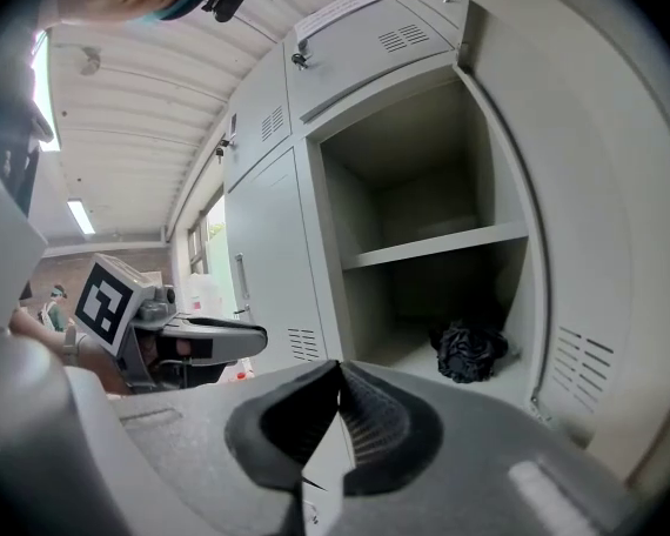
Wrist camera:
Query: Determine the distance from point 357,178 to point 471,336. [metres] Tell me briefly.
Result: Straight-line distance, point 357,178 to point 471,336: 0.456 metres.
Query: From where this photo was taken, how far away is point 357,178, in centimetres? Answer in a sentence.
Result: In camera coordinates, point 357,178 has a depth of 46.9 centimetres.
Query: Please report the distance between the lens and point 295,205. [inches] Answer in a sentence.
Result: From the lens, point 295,205 is about 11.0 inches away.
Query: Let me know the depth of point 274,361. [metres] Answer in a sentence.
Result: The camera sees point 274,361 at a depth of 0.356 metres.
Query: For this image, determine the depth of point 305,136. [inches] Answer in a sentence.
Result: Point 305,136 lies at roughly 10.3 inches from the camera.
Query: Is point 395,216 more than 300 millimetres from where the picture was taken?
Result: yes
